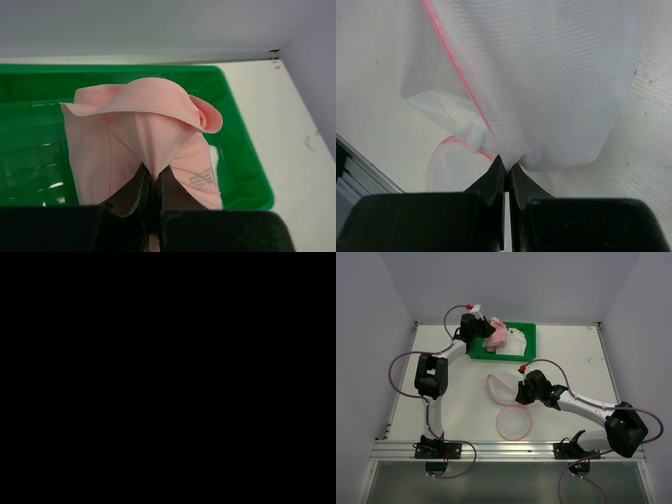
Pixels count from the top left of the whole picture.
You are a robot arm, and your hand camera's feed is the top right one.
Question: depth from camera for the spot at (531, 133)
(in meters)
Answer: ~0.143 meters

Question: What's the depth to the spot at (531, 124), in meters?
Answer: ~0.143 meters

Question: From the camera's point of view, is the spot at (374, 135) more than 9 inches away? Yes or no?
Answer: yes

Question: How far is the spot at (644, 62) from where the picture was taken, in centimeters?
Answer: ~16.7 centimeters

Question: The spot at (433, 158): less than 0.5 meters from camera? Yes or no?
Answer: yes

